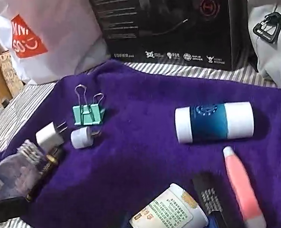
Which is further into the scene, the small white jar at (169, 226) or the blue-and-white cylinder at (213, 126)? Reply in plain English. My answer is the blue-and-white cylinder.
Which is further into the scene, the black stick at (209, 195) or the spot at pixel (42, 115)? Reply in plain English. My answer is the spot at pixel (42, 115).
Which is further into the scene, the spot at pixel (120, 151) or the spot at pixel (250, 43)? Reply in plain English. My answer is the spot at pixel (250, 43).
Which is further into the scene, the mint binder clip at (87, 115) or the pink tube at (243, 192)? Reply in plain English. My answer is the mint binder clip.
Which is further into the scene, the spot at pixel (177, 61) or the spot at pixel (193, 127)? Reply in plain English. My answer is the spot at pixel (177, 61).
